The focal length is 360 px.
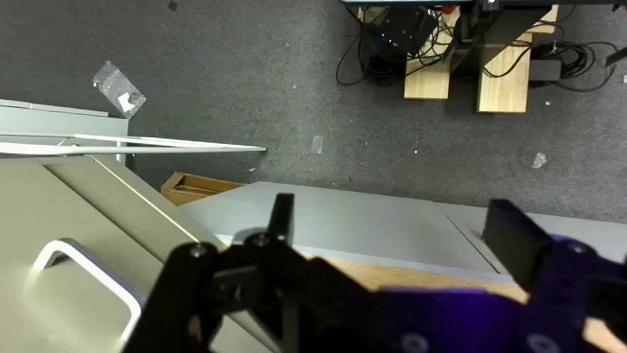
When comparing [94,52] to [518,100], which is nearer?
[518,100]

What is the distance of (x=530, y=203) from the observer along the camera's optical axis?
141.5 centimetres

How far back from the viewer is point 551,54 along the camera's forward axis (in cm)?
132.2

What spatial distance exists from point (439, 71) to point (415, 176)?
42.6cm

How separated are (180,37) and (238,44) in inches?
11.78

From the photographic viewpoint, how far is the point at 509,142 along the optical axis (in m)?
1.421

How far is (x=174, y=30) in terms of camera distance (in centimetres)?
169.7

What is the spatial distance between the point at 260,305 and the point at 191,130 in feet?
5.652

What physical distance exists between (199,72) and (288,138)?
0.532 m

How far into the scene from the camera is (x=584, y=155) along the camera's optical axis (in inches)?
53.92

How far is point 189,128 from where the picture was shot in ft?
5.637

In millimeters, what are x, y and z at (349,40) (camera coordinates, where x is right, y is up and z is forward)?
(144, 584, 1534)

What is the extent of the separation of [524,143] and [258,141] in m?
1.110

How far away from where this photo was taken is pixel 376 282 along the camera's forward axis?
484 mm

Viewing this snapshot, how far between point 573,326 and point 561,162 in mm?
1579

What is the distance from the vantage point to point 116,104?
1.792m

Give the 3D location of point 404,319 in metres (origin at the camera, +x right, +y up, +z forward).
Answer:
(0.019, -0.031, 0.078)

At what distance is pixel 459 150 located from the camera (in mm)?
1462

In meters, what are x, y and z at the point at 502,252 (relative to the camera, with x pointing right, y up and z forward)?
(0.076, -0.030, 0.146)
